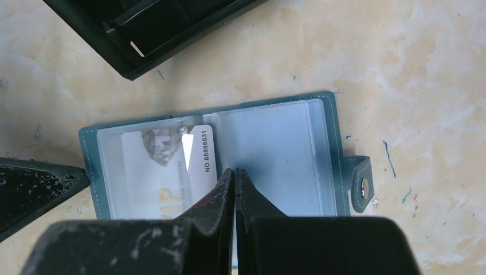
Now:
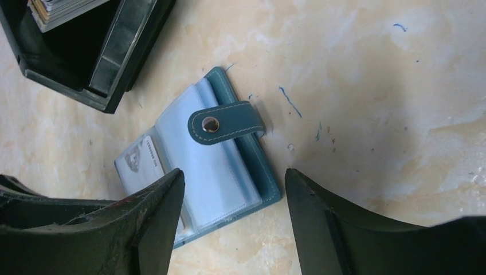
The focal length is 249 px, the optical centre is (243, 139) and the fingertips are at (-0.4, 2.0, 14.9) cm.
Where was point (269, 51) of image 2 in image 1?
[385, 100]
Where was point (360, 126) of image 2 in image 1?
[441, 202]
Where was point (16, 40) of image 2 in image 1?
out of view
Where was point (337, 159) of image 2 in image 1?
[414, 224]
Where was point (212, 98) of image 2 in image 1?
[324, 130]
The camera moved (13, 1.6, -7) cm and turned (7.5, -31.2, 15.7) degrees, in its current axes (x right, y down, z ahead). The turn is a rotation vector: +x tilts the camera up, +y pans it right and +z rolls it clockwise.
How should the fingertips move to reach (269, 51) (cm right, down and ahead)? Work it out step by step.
Same point in image 1: (385, 100)
Lens distortion: small
Corrected for the turn = (385, 100) rotated by (-7.5, 31.2, -15.7) degrees = (643, 28)
Shift in x = 643 - 269 = 374 px
Pixels from centre = 643 - 243 = 400 px
Depth = (focal length · move right - pixels from centre · move ahead) / shift = (249 · 13 - 400 · (-7)) / 374 = (3237 - (-2800)) / 374 = 6037 / 374 = 16.1 cm
Right of the camera = (x - centre x) · depth / focal length = (269 - 243) · 16.1 / 249 = 1.7 cm
Down from the camera = (y - centre y) · depth / focal length = (51 - 139) · 16.1 / 249 = -5.7 cm
Offset = (right, down, depth) - fingertips = (1.7, -5.7, 16.1) - (-0.4, 2.0, 14.9) = (2.1, -7.7, 1.2) cm
Is that point where the fingertips would close? no
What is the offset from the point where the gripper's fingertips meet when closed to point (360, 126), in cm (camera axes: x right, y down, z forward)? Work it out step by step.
Same point in image 1: (441, 202)
Lens distortion: small
Corrected for the turn = (441, 202) rotated by (-7.5, 31.2, -15.7) degrees = (999, 176)
Shift in x = 999 - 360 = 639 px
Pixels from centre = 999 - 243 = 756 px
Depth = (focal length · move right - pixels from centre · move ahead) / shift = (249 · 13 - 756 · (-7)) / 639 = (3237 - (-5292)) / 639 = 8529 / 639 = 13.3 cm
Right of the camera = (x - centre x) · depth / focal length = (360 - 243) · 13.3 / 249 = 6.2 cm
Down from the camera = (y - centre y) · depth / focal length = (126 - 139) · 13.3 / 249 = -0.7 cm
Offset = (right, down, depth) - fingertips = (6.2, -0.7, 13.3) - (-0.4, 2.0, 14.9) = (6.6, -2.7, -1.6) cm
Is that point where the fingertips would close? no
